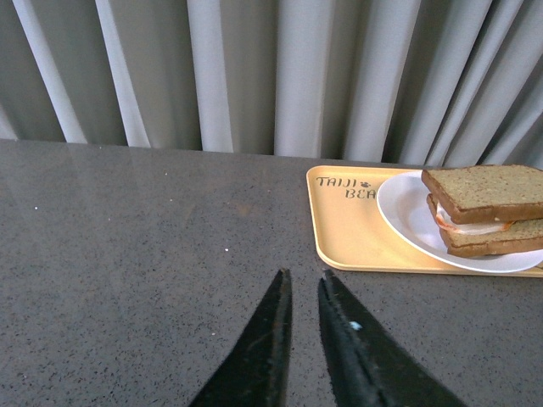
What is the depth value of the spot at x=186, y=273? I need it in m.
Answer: 0.376 m.
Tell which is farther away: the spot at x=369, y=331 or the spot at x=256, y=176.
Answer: The spot at x=256, y=176.
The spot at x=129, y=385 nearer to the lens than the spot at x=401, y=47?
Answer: Yes.
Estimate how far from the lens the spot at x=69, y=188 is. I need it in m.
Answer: 0.509 m.
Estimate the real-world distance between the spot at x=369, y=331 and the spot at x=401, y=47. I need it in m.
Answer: 0.496 m.
